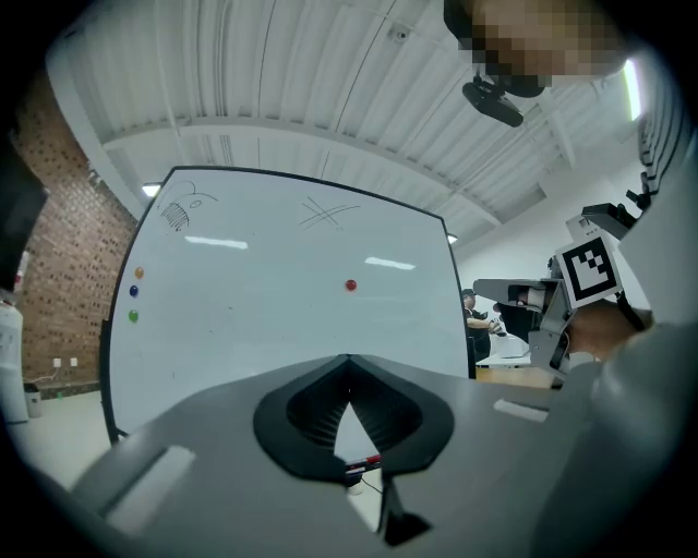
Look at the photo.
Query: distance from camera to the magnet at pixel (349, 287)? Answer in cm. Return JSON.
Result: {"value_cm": 46.9}
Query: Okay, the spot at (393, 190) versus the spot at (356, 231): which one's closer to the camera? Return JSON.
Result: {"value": "spot at (356, 231)"}
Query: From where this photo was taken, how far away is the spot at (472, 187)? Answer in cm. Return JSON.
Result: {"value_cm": 195.1}
